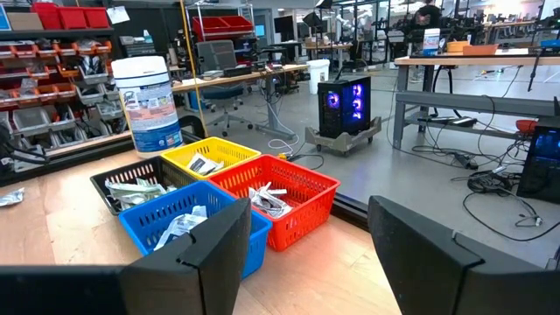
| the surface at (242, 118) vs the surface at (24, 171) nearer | surface at (24, 171) |
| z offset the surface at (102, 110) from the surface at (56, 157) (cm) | 157.3 |
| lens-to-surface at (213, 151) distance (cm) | 57.2 |
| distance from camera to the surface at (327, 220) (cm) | 37.2 |
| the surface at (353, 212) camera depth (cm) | 36.4 |
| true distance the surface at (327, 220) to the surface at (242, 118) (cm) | 410.5 |
